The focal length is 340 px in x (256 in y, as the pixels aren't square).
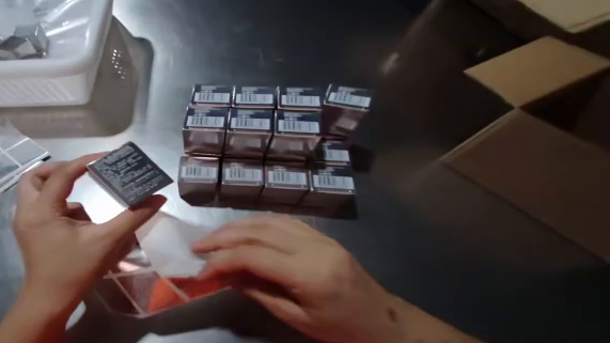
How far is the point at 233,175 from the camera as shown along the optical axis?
1.108 feet

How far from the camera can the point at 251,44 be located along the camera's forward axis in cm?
72.0

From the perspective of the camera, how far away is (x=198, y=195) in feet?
1.16

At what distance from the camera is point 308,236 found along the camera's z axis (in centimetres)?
22.4

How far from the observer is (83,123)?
39.4 centimetres

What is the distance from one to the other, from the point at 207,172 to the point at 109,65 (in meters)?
0.33

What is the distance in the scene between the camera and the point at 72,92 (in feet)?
1.21

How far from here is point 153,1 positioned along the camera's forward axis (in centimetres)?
67.8

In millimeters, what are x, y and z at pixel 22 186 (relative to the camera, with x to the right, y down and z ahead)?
(-193, 15, 190)

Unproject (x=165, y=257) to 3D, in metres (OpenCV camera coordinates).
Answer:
(-0.089, 0.080, 0.218)

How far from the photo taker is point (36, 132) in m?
0.36

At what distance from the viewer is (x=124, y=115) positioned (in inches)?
16.57

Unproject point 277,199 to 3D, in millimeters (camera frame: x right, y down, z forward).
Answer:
(-26, 38, 369)
